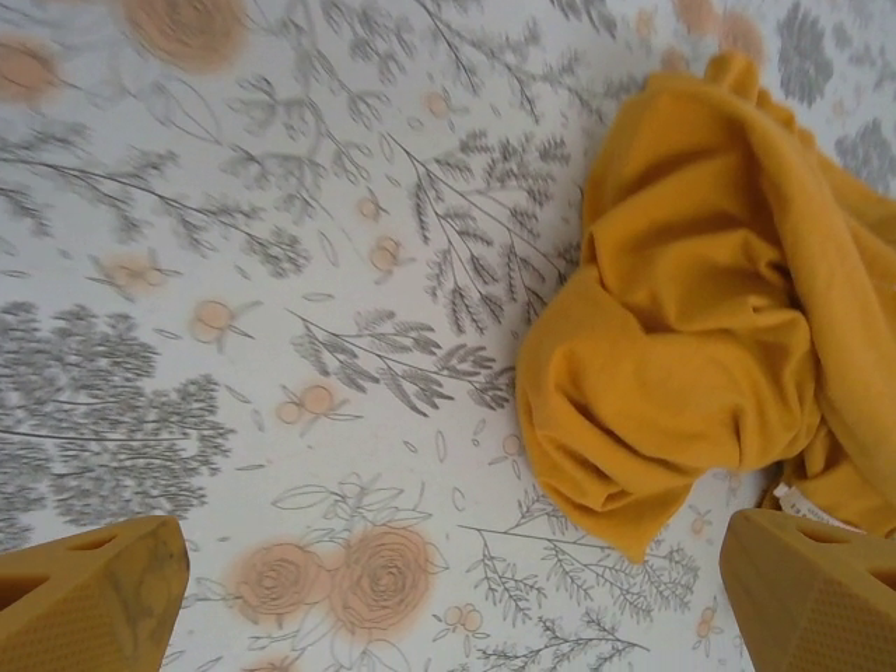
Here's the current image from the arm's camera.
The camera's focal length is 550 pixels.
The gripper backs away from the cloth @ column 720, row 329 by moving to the left.
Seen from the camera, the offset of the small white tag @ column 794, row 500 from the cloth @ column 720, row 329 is 3 inches right, 4 inches down and 3 inches forward.
